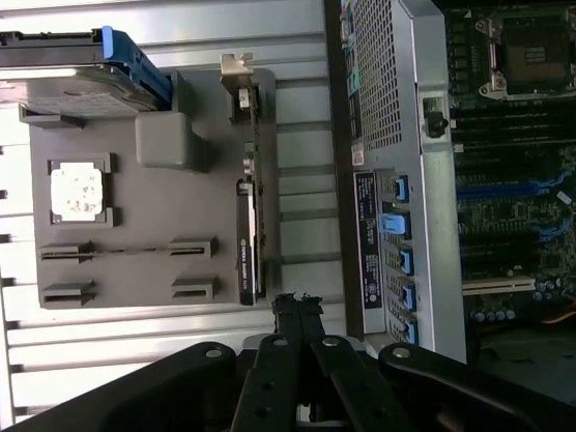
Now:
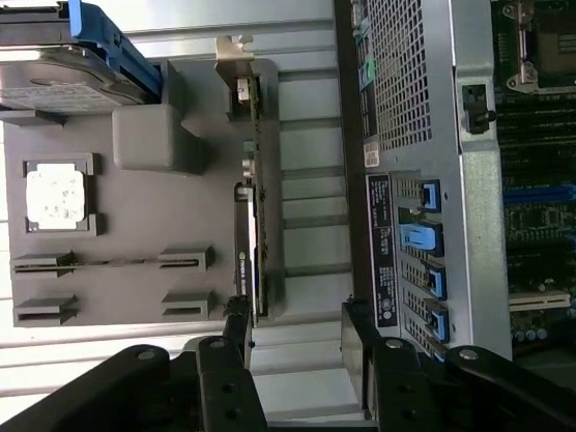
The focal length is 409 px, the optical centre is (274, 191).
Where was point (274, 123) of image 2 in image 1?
[271, 127]
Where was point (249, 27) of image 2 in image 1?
[249, 40]
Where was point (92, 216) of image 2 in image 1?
[109, 209]
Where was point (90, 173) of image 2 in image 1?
[107, 171]
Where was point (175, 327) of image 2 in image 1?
[183, 310]
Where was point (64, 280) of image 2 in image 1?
[84, 266]
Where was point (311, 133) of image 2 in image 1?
[305, 135]
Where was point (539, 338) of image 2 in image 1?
[508, 318]
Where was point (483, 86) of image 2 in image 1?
[440, 98]
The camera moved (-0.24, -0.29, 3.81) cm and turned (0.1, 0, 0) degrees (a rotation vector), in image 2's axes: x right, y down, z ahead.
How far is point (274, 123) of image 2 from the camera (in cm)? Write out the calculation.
Match in image 1: (271, 127)
Lens distortion: small
Corrected for the turn = (271, 127) rotated by (-0.1, 0, 0) degrees = (271, 128)
Disparity in y = 128 - 123 = 5 px, too small to triangulate
Depth by eye ~ 32.7 cm
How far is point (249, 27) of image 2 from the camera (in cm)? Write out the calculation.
Match in image 1: (249, 40)
Lens distortion: small
Corrected for the turn = (249, 40) rotated by (-0.1, 0, 0) degrees = (249, 41)
Disparity in y = 41 - 27 = 14 px
Pixels from centre = 41 - 191 = -150 px
Depth = (focal length * move down - pixels from centre * move ahead) / disparity = (409 * (-0.29) - (-150) * 3.81) / 14 = (-118.61 - (-571.5)) / 14 = 452.89 / 14 = 32.3 cm
